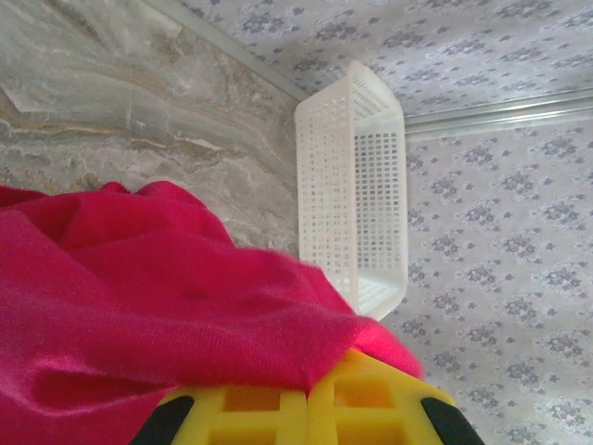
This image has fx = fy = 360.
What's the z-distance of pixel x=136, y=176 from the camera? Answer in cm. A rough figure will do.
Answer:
30
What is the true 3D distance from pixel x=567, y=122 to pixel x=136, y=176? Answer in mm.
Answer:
701
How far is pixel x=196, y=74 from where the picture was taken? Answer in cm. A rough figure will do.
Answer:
37
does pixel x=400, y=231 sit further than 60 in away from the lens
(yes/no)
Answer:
No.
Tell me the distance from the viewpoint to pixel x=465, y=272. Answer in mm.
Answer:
706
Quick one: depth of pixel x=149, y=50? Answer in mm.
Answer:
317
